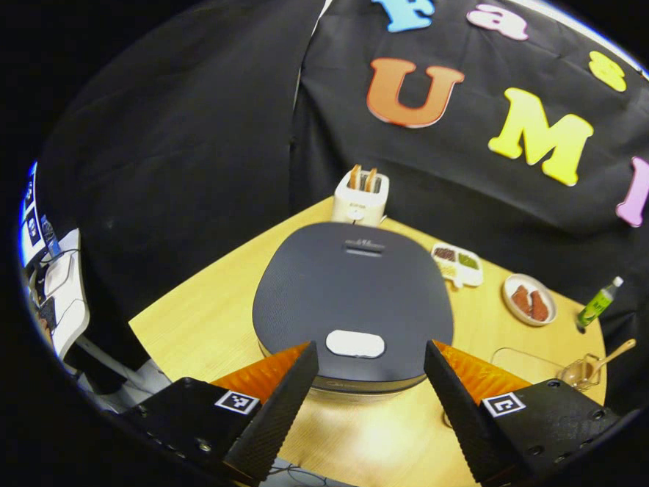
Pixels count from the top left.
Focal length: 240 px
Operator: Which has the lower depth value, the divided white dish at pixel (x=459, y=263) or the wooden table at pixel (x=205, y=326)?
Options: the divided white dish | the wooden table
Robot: the wooden table
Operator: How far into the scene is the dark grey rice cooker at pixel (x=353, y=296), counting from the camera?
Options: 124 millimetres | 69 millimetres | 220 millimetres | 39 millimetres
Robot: 220 millimetres
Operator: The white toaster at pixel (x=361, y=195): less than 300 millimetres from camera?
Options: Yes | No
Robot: No
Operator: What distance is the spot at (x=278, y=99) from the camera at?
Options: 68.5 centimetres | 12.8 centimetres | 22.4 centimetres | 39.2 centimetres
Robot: 68.5 centimetres
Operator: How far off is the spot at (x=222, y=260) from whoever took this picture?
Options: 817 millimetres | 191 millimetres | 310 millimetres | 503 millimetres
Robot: 503 millimetres
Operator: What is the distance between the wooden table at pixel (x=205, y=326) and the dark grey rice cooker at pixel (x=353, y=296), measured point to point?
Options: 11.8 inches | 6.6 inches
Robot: 11.8 inches
